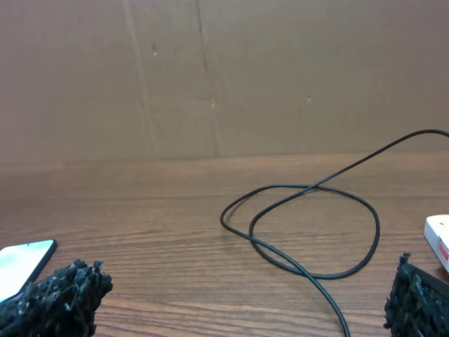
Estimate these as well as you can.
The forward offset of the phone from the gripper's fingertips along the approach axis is 21.8 centimetres.
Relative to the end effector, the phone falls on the left.
